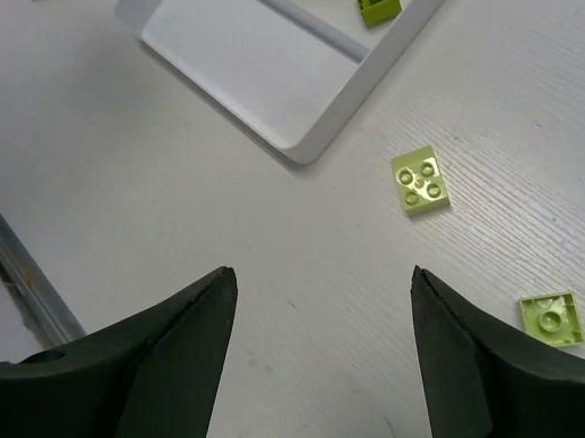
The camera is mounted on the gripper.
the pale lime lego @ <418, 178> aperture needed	1.2in.
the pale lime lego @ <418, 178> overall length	1.8in.
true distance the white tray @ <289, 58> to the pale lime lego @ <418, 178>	6.7in.
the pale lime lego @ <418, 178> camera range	12.4in.
